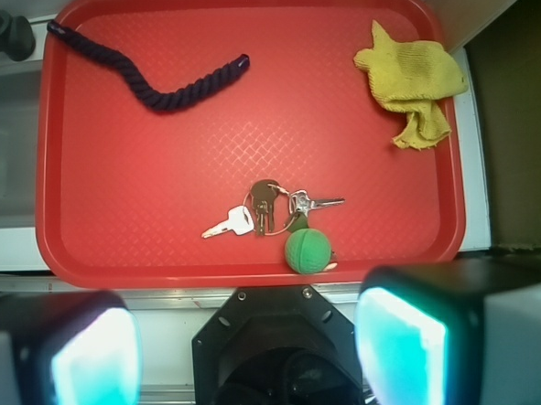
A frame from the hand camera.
What's the depth of the spot at pixel 228,134 in this frame? Give it in cm.

30

How far off is the spot at pixel 190,381 from whoever took this picture? Give it in cm.

28

Not the pixel distance, the real one: how far is the spot at pixel 228,134 from the spot at pixel 190,381? Give it in cm.

24

I'd like the distance from the camera to the spot at pixel 85,83. Give it in cm.

29

